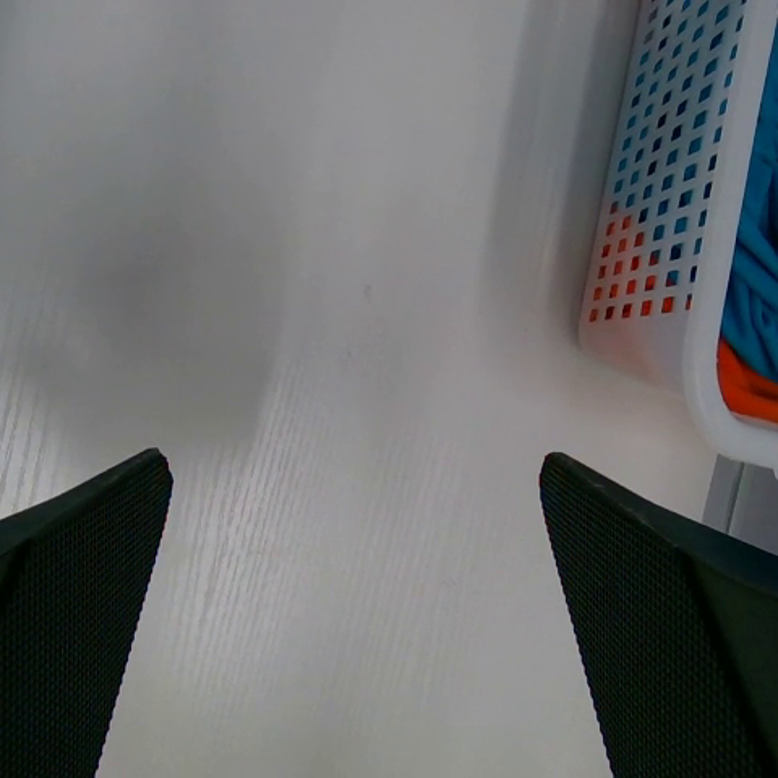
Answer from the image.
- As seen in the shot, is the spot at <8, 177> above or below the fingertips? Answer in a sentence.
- The spot at <8, 177> appears above the fingertips in the shot.
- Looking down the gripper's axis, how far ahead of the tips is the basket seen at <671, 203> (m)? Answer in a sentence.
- The approach depth from the fingertips to the basket seen at <671, 203> is about 0.136 m.
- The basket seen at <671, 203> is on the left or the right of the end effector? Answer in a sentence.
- Aligning the TCP with the basket seen at <671, 203> requires a shift to the right.
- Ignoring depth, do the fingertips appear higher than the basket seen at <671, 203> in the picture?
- No.
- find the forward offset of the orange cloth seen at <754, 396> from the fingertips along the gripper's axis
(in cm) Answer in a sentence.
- Along where the gripper points, the separation between its tips and the orange cloth seen at <754, 396> is 9.2 cm.
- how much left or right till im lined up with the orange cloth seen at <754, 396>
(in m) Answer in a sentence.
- For the fingers to line up with the orange cloth seen at <754, 396>, the hand should shift 0.173 m to the right.
